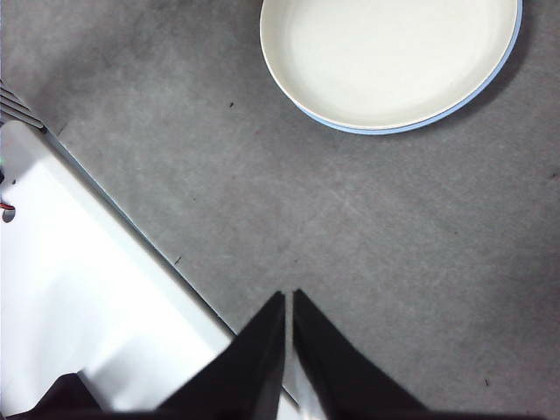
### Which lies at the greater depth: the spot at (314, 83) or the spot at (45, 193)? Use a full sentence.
Comparing the spot at (45, 193) and the spot at (314, 83), the more distant object is the spot at (45, 193).

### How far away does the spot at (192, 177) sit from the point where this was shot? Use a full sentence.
Relative to the camera, the spot at (192, 177) sits at a depth of 15.0 in.

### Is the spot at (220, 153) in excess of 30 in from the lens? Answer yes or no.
No

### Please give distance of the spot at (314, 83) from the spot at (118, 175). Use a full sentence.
distance from the spot at (314, 83) to the spot at (118, 175) is roughly 8.7 in

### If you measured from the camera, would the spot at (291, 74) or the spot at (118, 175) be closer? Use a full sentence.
Depth-wise, of the spot at (291, 74) and the spot at (118, 175), the nearer is the spot at (291, 74).

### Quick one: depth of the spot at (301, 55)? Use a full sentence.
Measured from the camera, the spot at (301, 55) is 14.3 in away.

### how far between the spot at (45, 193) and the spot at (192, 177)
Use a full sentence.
Going straight from the spot at (45, 193) to the spot at (192, 177) covers 7.0 in.

